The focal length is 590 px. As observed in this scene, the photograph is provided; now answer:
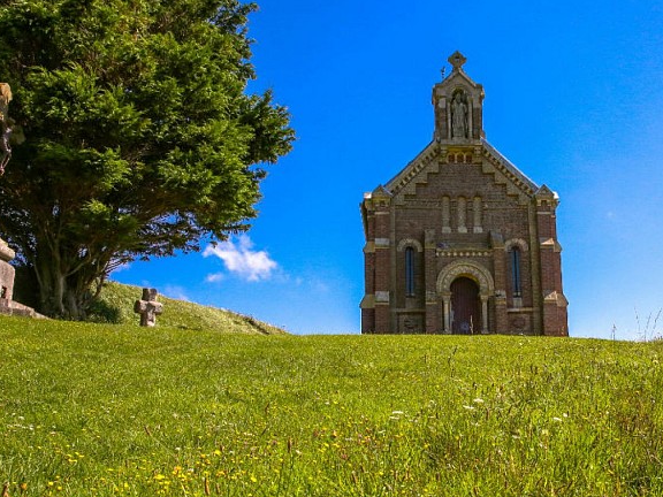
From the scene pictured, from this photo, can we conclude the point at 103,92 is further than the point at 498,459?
Yes

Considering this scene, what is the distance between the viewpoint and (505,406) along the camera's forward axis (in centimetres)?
554

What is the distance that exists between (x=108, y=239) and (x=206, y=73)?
6.46 meters

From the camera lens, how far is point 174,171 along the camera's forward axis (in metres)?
17.9

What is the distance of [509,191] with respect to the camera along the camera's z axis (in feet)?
103

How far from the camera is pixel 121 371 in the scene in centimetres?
963

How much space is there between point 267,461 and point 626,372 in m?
6.02

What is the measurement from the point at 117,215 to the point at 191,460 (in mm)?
15109

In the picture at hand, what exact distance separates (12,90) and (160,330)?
8553mm

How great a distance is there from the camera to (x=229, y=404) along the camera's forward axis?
7.30 metres

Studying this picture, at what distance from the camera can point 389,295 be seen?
96.3 feet

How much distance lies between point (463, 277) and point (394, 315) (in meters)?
4.08

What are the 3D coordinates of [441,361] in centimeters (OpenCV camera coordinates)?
(187, 193, 1005)

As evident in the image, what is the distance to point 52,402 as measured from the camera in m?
7.70

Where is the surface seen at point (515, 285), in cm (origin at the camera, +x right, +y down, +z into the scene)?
(917, 188, 2974)

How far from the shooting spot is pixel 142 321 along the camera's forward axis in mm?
21073

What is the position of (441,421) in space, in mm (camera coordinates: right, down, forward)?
(965, 1521, 5177)

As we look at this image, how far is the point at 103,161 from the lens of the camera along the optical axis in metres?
16.7

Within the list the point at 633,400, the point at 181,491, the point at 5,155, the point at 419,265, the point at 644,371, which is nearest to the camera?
the point at 181,491

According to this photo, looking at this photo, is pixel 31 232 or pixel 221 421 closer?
pixel 221 421

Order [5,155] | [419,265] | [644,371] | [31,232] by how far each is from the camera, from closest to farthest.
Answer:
[644,371] < [5,155] < [31,232] < [419,265]

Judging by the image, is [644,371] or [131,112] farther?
[131,112]

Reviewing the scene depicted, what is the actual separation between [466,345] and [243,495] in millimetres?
9701
